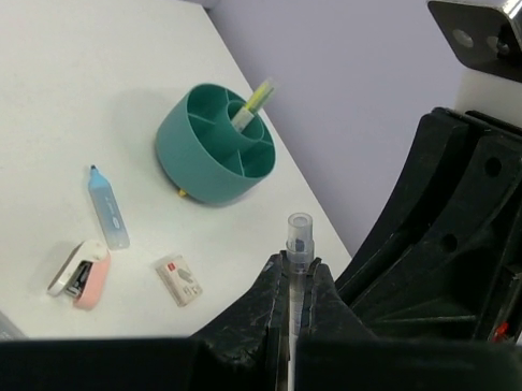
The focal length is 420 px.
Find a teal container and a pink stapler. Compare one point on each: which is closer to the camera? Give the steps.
Teal container: at (214, 161), depth ~ 50.8 cm
Pink stapler: at (83, 274), depth ~ 40.9 cm
Comparison: 40.9 < 50.8
Answer: pink stapler
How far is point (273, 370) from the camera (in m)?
0.076
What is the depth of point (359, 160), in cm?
80.8
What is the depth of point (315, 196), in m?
0.873
